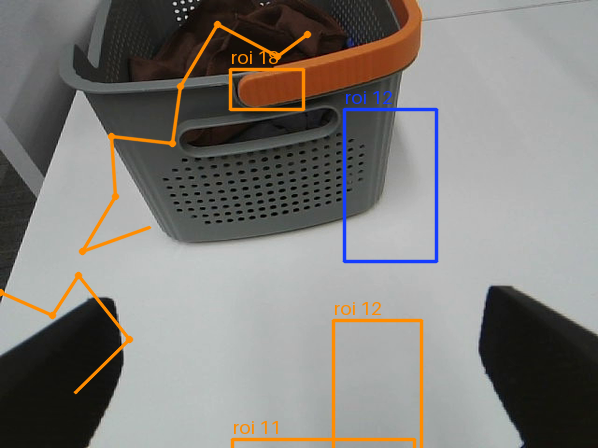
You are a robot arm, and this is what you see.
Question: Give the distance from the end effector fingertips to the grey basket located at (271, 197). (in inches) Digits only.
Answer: 11.3

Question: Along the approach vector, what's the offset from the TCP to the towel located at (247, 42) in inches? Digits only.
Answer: 15.9

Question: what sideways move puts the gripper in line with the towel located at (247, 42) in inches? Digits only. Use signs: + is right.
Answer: -1.8

